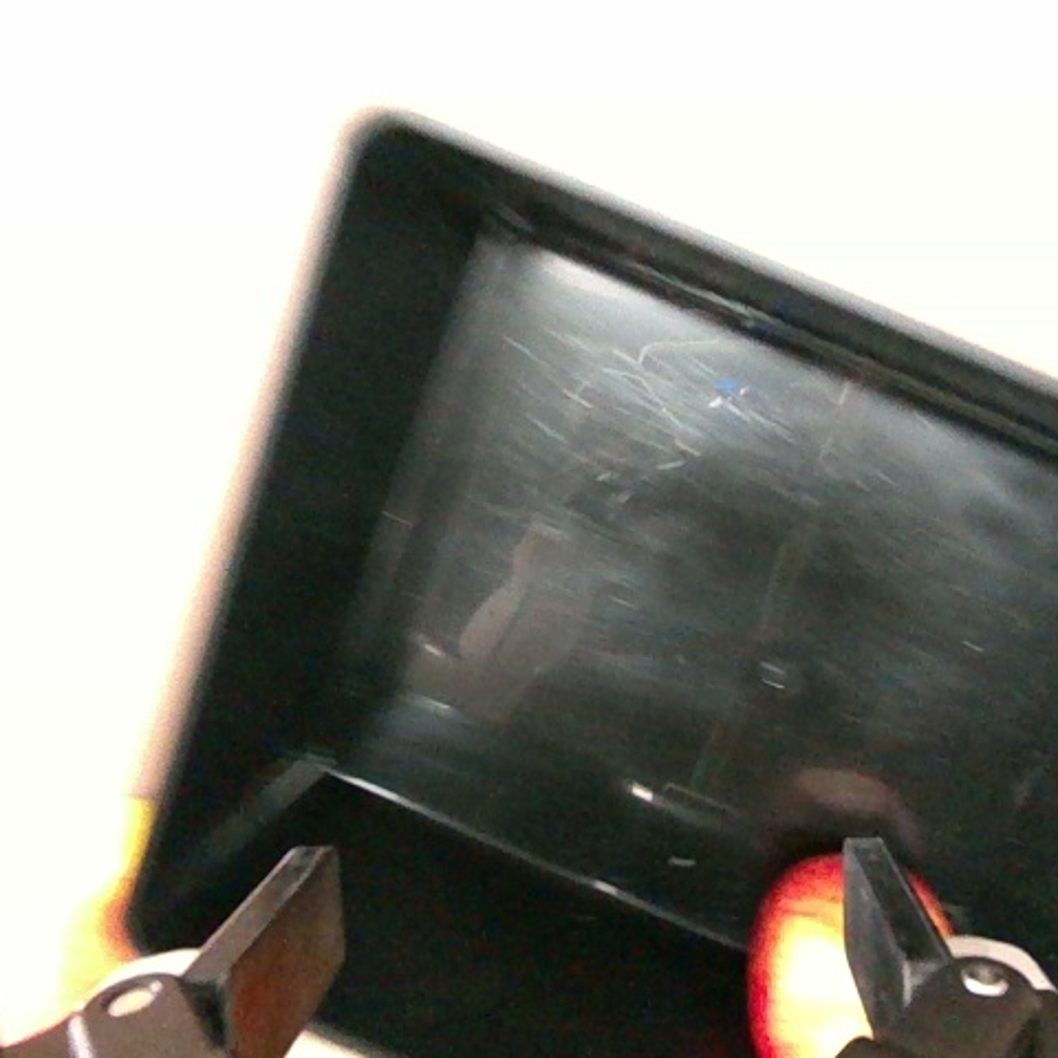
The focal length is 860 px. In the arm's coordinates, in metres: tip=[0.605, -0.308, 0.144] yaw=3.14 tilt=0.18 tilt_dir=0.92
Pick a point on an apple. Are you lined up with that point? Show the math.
Apple: at (803, 970)
Spot straight below the gripper: (666, 617)
Gap right in the picture ≈ 0.047 m
Gap up in the picture ≈ -0.094 m
Picture right, in the arm's axes = (cos(yaw), sin(yaw)) = (cos(3.14), sin(3.14)) = (-1.000, 0.002)
Picture up, in the arm's axes = (-sin(yaw), cos(yaw)) = (-0.002, -1.000)
Move = gap right * picture right + gap up * picture up = 0.047 * (-1.000, 0.002) + (-0.094) * (-0.002, -1.000) = (-0.047, 0.094) m
New position = tip + move = (0.605, -0.308) + (-0.047, 0.094) = (0.558, -0.214) m
Length of the move = sqrt((-0.047)^2 + 0.094^2) = 0.105 m
Lined up (within 0.02 m)? 0.105 >= 0.02, so no
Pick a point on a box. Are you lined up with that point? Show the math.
Box: at (821, 554)
Spot straight below the gripper: (666, 617)
Gap right in the picture ≈ 0.054 m
Gap up in the picture ≈ 0.024 m
Picture right, in the arm's axes = (cos(yaw), sin(yaw)) = (cos(3.14), sin(3.14)) = (-1.000, 0.002)
Picture up, in the arm's axes = (-sin(yaw), cos(yaw)) = (-0.002, -1.000)
Move = gap right * picture right + gap up * picture up = 0.054 * (-1.000, 0.002) + 0.024 * (-0.002, -1.000) = (-0.054, -0.024) m
New position = tip + move = (0.605, -0.308) + (-0.054, -0.024) = (0.551, -0.332) m
Length of the move = sqrt((-0.054)^2 + (-0.024)^2) = 0.059 m
Lined up (within 0.02 m)? 0.059 >= 0.02, so no
